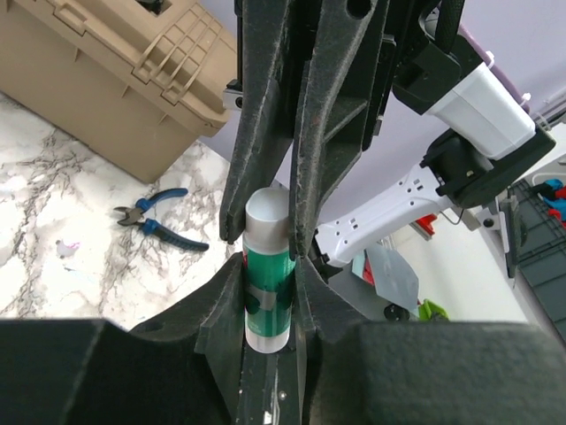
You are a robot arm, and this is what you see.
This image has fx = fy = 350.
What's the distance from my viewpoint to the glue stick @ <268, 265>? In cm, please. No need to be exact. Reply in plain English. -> The glue stick @ <268, 265> is at a depth of 12 centimeters.
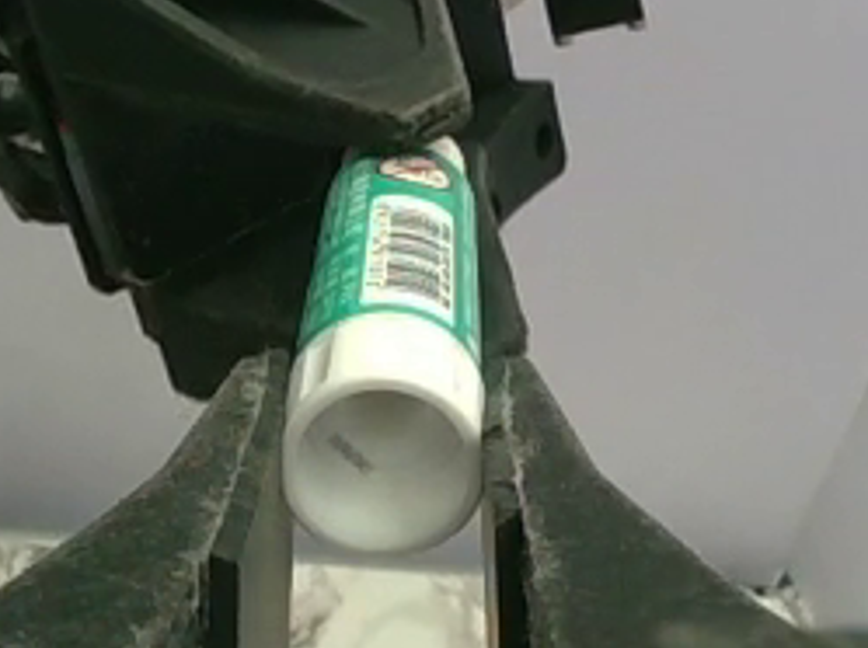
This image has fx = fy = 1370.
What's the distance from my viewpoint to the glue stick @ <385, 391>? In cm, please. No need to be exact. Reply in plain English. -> The glue stick @ <385, 391> is at a depth of 13 centimeters.
